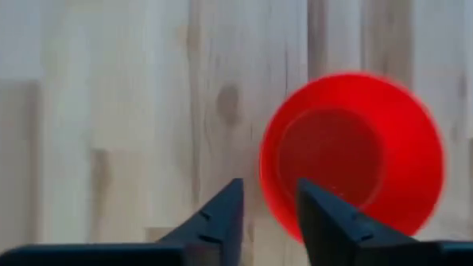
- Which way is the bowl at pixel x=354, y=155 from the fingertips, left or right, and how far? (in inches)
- right by 2.7 in
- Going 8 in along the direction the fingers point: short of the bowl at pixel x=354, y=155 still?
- no
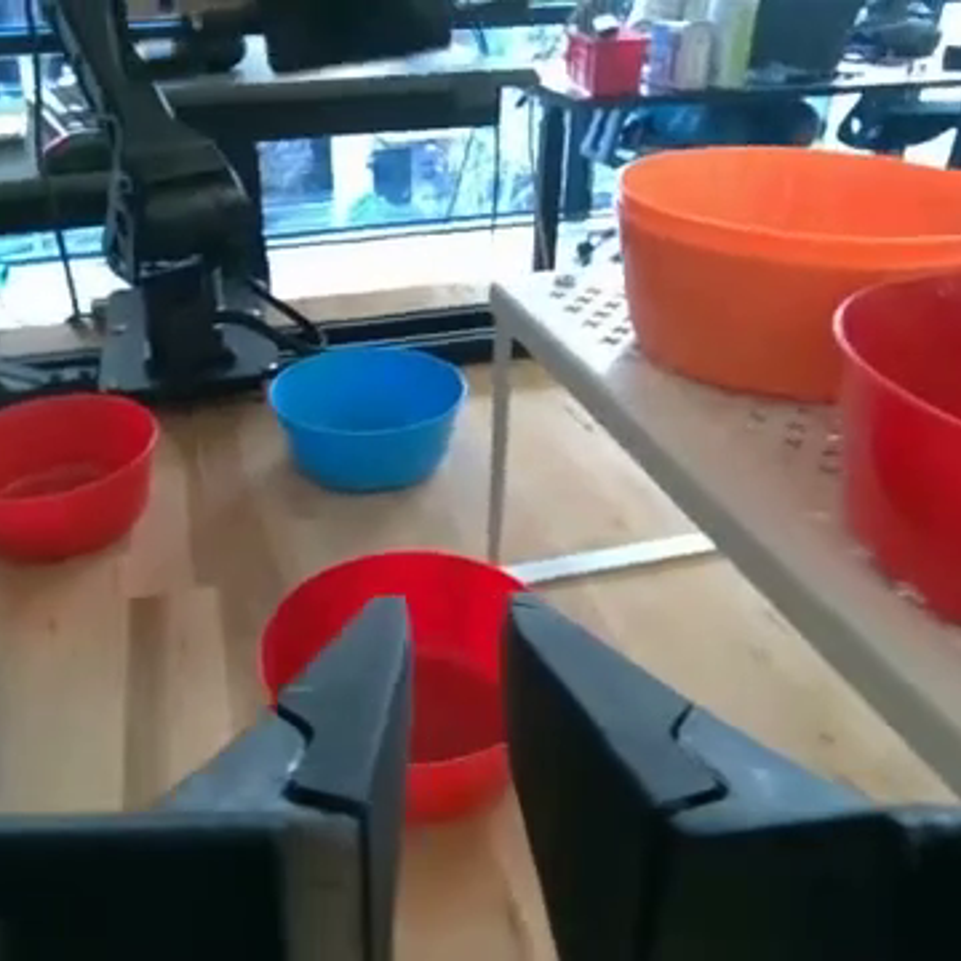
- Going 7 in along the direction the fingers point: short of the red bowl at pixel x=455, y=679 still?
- yes
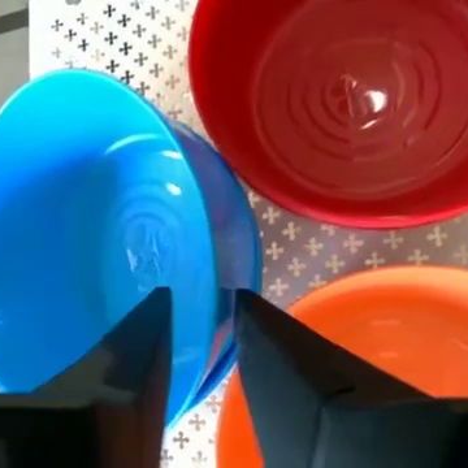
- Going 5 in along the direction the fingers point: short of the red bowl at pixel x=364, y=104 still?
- no
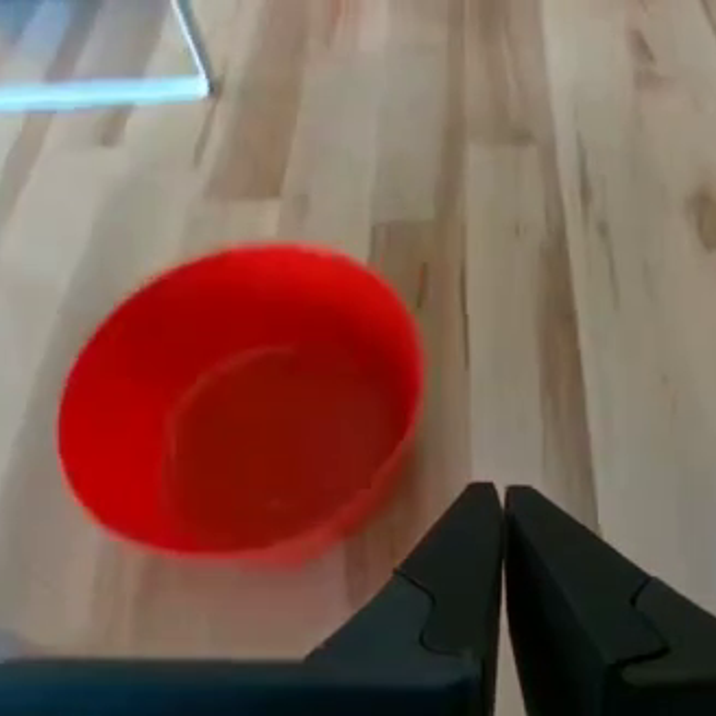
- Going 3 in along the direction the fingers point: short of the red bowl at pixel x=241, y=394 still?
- yes
